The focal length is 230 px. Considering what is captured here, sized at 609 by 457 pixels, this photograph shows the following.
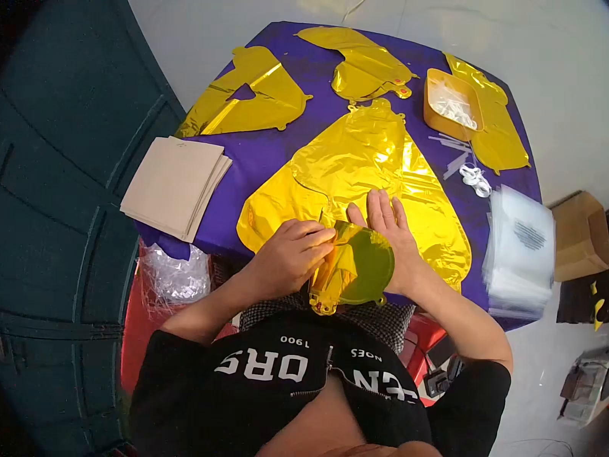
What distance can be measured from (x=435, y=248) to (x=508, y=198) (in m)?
0.229

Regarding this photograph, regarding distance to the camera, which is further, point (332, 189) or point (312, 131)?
point (312, 131)

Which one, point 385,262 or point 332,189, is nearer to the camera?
point 385,262

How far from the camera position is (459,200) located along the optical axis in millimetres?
368

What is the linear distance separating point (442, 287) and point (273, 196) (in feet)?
0.984

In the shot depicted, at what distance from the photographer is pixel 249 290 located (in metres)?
0.296

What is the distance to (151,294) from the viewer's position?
810mm

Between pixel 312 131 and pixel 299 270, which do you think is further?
pixel 312 131

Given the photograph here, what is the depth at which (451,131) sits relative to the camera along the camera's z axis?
15.21 inches

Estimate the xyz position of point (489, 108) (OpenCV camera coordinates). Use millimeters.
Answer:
(504, -337, 430)

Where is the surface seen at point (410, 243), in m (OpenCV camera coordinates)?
(0.158, 0.023, 0.323)

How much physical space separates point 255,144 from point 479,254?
47.1 cm

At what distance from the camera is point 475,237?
0.344m

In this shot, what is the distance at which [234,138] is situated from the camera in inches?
17.02

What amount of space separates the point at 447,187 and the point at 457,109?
206 mm

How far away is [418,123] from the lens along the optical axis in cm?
42.3

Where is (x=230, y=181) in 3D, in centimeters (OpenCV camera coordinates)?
(-13.3, -8.3, 40.0)

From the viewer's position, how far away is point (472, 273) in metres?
0.328

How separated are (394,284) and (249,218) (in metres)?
0.244

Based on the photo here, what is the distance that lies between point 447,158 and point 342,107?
0.244 metres

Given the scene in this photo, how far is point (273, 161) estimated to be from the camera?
408 millimetres
